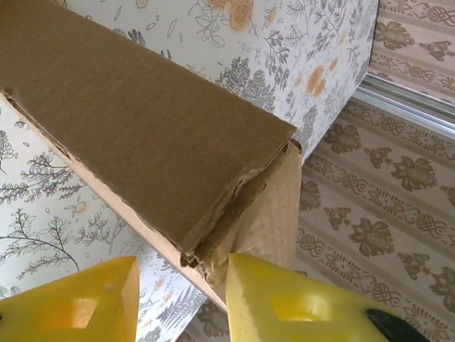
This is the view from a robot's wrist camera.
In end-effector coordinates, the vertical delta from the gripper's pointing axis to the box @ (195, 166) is 2.8cm up.
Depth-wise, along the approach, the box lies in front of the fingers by 0.7cm.
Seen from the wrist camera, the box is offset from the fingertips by 0.3cm right.
